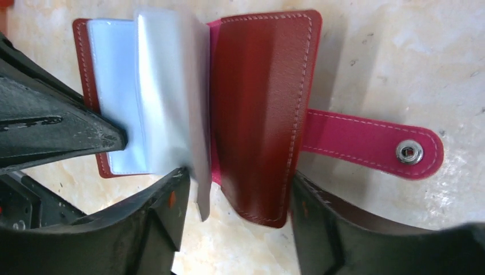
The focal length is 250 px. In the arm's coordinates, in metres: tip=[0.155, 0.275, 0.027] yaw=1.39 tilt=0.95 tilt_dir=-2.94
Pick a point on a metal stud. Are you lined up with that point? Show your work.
Metal stud: pixel (409, 151)
Going straight down, the gripper lands at: (236, 173)
Error right in the picture ~ 0.089 m
Error up in the picture ~ 0.015 m
Picture right, in the arm's axes = (cos(yaw), sin(yaw)) = (cos(1.39), sin(1.39)) = (0.180, 0.984)
Picture up, in the arm's axes = (-sin(yaw), cos(yaw)) = (-0.984, 0.180)
Move = error right * picture right + error up * picture up = 0.089 * (0.180, 0.984) + 0.015 * (-0.984, 0.180) = (0.001, 0.090) m
New position = tip + move = (0.155, 0.275) + (0.001, 0.090) = (0.156, 0.365) m
Distance to move = sqrt(0.001**2 + 0.090**2) = 0.090 m
Lined up (within 0.02 m)? 0.090 >= 0.02, so no
